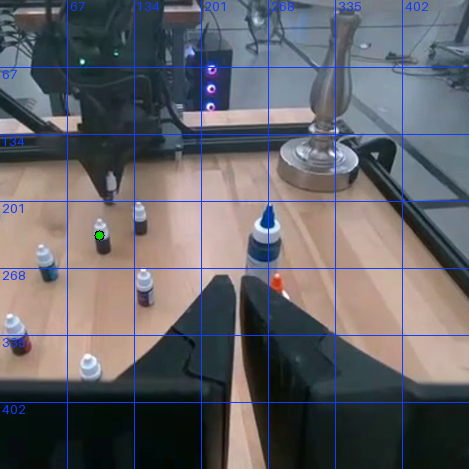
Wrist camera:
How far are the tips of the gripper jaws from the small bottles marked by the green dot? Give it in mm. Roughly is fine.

442mm

